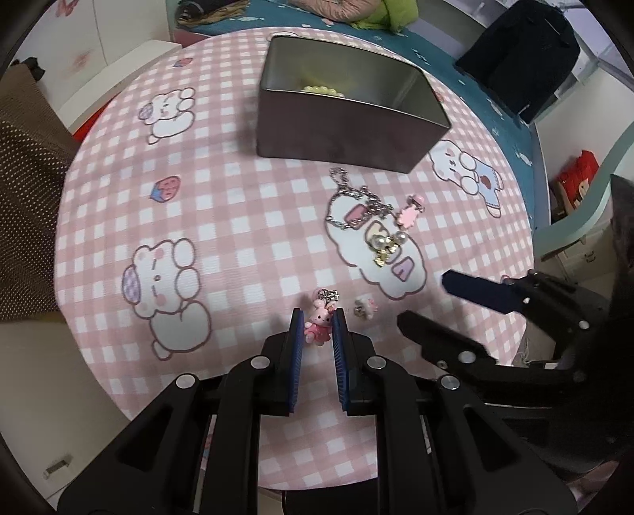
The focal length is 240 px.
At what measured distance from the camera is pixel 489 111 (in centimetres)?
86.6

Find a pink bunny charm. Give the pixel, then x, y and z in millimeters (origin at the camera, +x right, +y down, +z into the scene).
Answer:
(319, 322), at (1, 37, 129)

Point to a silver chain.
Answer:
(376, 207)

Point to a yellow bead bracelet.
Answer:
[322,90]

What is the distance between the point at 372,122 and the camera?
0.482 ft

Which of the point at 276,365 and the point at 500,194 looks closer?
the point at 276,365

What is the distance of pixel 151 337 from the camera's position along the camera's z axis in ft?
0.421

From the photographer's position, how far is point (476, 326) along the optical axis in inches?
7.19

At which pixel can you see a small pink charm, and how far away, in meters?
[365, 308], 0.166 meters

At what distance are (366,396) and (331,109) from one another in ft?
0.508

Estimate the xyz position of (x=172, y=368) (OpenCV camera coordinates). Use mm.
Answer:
(-95, 75, 126)

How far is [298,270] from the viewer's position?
16.3 centimetres

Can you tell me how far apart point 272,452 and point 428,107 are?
299 mm

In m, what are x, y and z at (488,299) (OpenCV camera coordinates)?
(0.109, 0.029, 0.125)

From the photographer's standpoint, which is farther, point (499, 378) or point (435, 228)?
point (435, 228)

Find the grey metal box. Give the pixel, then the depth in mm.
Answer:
[336, 131], 157 mm

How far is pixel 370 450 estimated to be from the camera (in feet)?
0.443

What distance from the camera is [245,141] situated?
0.599 ft

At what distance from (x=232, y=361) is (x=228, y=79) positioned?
10.62 inches

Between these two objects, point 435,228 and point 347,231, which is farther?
point 435,228

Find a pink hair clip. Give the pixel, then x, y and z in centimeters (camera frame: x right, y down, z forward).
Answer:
(412, 210), at (8.0, -3.7, 19.1)

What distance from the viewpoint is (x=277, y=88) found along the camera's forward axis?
203 mm

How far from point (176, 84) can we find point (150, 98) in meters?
0.034
